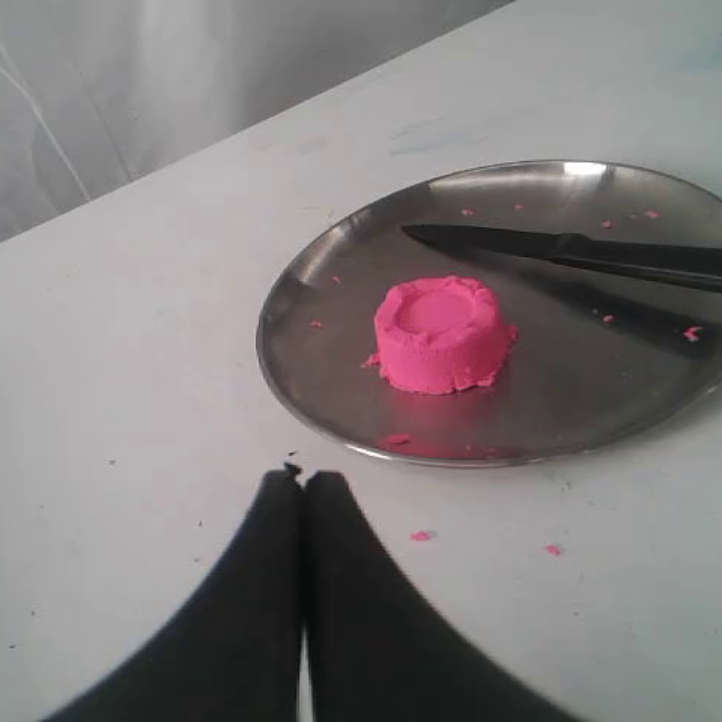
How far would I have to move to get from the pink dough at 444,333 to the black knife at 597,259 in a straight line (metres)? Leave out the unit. 0.089
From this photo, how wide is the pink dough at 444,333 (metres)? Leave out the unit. 0.067
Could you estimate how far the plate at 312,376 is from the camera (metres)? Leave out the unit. 0.393
